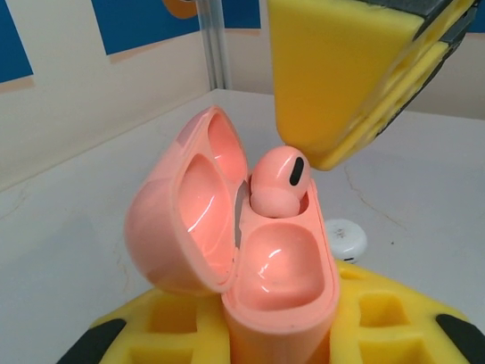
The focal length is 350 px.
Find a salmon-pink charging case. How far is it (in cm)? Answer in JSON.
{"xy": [277, 284], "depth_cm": 6.7}
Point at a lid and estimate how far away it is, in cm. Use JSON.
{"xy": [174, 254], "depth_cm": 5.2}
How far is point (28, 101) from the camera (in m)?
0.506
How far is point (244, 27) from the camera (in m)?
0.778
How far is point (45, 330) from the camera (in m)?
0.270
